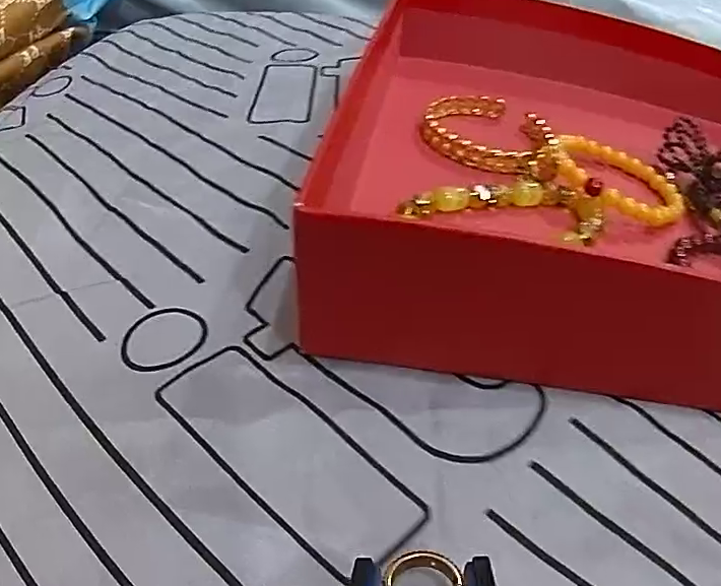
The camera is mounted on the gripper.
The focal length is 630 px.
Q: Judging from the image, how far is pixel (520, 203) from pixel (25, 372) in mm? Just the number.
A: 181
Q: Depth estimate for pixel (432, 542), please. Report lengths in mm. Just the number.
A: 133
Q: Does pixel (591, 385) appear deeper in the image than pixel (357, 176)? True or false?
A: false
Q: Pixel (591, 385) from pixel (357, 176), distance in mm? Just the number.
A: 120
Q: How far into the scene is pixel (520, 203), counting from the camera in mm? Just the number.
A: 232
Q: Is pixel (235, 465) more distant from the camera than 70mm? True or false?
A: true
